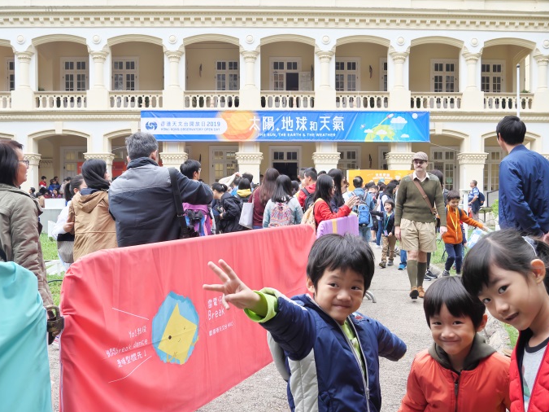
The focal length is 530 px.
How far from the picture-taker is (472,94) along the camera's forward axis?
2417 centimetres

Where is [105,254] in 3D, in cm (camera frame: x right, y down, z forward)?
(-91, 26, 285)

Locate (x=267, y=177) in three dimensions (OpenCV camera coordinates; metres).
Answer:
(-0.10, -0.41, 7.49)

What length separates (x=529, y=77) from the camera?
25024 mm

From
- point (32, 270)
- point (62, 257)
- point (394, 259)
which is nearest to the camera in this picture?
point (32, 270)

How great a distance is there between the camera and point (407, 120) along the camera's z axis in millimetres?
23441

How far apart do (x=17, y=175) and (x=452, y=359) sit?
2.98m

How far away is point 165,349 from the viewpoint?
3.31 meters

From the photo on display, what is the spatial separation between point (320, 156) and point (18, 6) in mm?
14536

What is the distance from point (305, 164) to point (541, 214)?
2146 cm

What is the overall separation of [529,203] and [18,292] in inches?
170

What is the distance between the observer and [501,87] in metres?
27.2

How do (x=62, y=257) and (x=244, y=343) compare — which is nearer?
(x=244, y=343)

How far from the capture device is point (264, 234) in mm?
4982

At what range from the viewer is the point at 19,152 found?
3.68 metres

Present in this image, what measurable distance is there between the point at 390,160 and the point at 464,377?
21745 millimetres

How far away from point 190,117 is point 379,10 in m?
9.53

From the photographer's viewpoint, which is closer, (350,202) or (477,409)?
(477,409)

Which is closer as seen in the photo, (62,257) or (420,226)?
(62,257)

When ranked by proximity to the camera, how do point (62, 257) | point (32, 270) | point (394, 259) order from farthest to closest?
point (394, 259), point (62, 257), point (32, 270)

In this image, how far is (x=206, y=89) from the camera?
26.4m

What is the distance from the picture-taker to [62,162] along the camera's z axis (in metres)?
26.4

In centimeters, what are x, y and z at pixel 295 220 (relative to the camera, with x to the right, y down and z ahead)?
(29, 20, 748)
